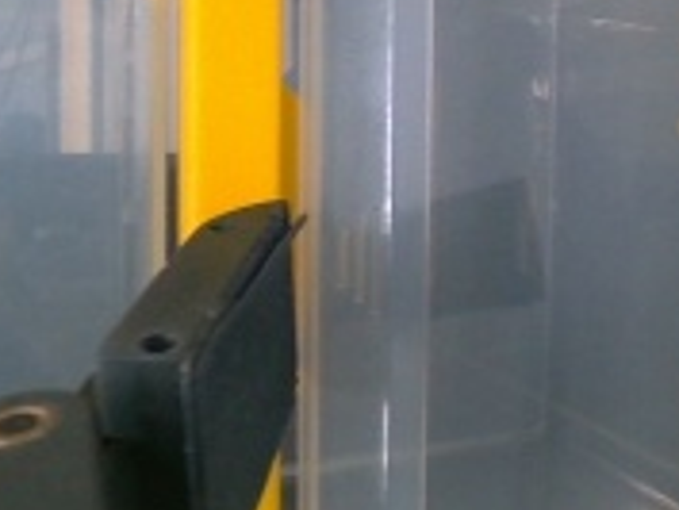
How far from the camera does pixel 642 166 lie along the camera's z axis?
12.9 cm

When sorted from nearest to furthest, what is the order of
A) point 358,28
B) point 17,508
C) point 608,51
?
1. point 17,508
2. point 358,28
3. point 608,51

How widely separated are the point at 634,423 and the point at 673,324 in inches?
0.70

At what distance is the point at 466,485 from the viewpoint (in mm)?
126

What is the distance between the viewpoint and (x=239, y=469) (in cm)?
7.7

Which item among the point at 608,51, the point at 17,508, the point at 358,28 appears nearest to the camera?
the point at 17,508

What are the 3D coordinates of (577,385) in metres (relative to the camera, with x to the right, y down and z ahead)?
(0.038, 0.021, 0.130)

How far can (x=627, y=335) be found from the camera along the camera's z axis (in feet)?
0.432

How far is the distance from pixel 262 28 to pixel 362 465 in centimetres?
5.6

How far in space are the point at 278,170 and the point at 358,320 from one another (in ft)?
0.070

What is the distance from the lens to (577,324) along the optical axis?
0.423ft

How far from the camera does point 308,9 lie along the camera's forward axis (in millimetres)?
103

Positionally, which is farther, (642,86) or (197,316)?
(642,86)

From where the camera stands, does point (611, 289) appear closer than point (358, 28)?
No

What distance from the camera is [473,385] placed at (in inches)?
4.94

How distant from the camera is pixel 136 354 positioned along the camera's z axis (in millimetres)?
68

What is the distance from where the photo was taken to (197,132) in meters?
0.103

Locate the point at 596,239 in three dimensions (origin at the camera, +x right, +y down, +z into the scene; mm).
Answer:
(41, -2, 128)

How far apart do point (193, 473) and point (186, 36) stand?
0.182ft

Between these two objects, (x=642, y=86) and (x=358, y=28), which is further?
(x=642, y=86)

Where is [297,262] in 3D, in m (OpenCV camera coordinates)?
(-0.005, 0.001, 0.106)

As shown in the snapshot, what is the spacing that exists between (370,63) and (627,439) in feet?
0.251

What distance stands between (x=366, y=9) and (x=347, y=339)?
1.61 inches
